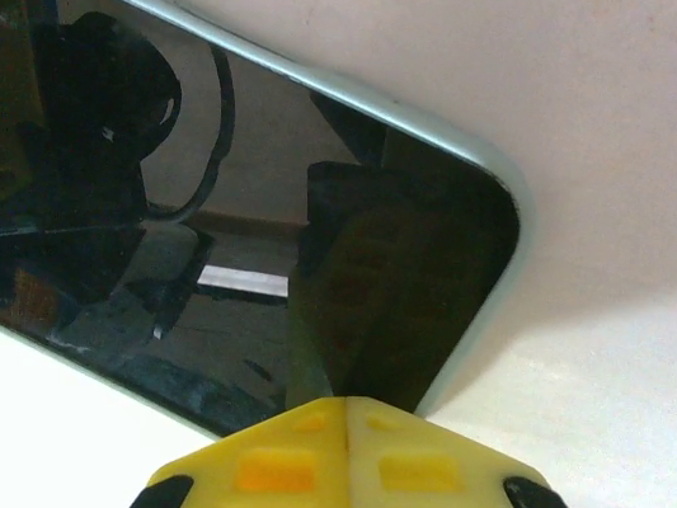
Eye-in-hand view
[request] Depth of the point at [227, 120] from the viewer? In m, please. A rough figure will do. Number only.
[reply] 0.07
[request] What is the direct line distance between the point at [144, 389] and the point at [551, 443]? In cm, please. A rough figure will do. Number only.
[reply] 8
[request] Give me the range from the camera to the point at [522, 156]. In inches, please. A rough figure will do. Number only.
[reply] 3
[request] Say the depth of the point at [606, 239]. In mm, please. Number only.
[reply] 73
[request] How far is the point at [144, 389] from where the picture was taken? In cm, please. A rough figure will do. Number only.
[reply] 10
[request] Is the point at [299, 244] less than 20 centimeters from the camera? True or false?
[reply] true
